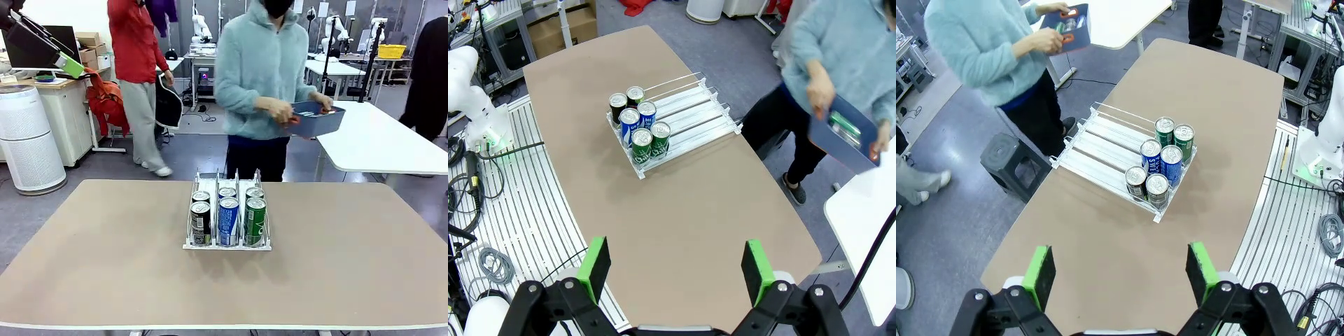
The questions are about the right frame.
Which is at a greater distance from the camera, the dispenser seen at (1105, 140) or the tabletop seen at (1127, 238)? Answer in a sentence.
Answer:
I'd go with the dispenser.
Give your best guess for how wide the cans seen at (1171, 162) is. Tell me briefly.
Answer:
The cans seen at (1171, 162): about 0.049 meters.
